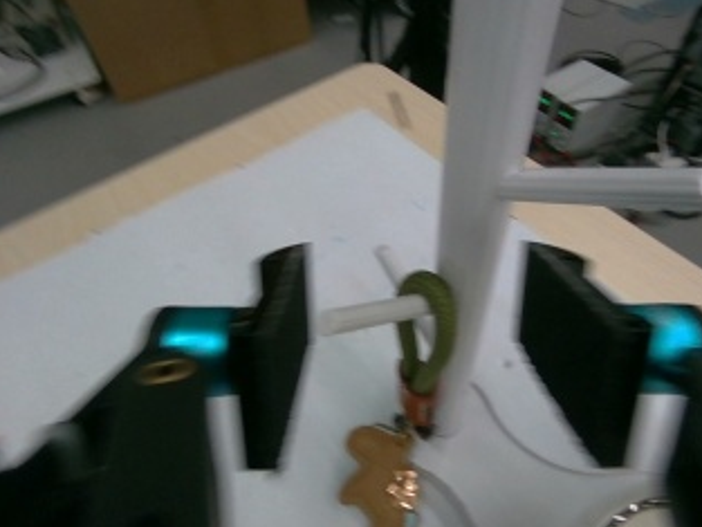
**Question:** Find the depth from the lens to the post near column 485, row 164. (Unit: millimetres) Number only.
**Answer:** 112

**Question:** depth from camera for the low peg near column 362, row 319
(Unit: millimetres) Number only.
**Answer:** 132

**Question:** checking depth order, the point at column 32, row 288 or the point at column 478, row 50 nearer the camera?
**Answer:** point at column 478, row 50

